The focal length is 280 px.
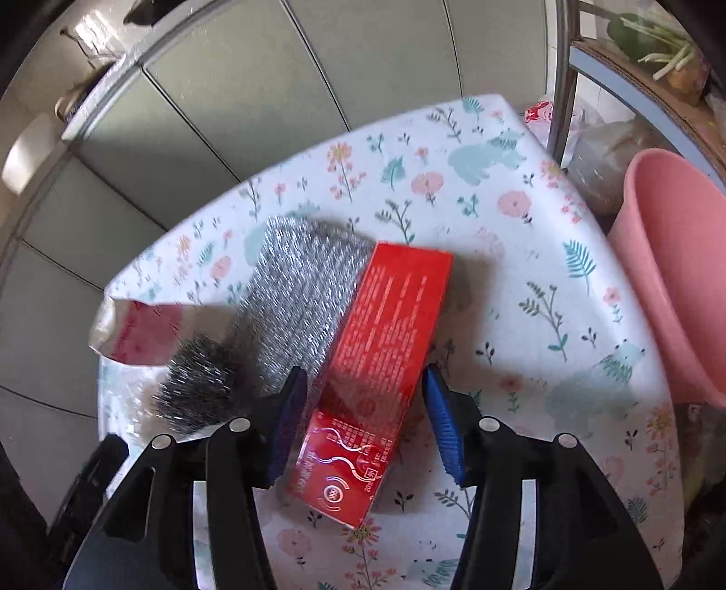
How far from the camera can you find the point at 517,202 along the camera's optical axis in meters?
0.150

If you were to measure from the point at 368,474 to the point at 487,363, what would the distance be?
3.01 inches

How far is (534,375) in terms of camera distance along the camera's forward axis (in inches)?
4.55

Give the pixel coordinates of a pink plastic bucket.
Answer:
(681, 272)

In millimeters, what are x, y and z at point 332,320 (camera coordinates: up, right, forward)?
(-11, -17, 150)

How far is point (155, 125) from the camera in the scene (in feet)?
1.689

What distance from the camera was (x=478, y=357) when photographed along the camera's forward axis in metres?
0.129

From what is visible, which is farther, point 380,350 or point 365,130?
point 365,130

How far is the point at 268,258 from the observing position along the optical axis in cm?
17.9

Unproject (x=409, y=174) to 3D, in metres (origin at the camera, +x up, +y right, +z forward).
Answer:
(0.088, 0.032, 0.183)

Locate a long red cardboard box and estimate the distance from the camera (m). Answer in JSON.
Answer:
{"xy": [381, 363], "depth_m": 0.118}

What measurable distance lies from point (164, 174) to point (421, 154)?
90.1 centimetres

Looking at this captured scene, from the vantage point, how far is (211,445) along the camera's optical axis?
6.4 centimetres

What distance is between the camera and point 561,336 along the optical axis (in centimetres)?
11.7

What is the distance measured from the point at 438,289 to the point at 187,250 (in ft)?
0.779

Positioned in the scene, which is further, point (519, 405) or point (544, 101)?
point (544, 101)

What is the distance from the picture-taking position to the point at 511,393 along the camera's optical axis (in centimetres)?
11.7

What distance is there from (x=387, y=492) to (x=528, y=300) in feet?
0.402

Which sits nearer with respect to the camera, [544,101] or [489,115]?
[489,115]
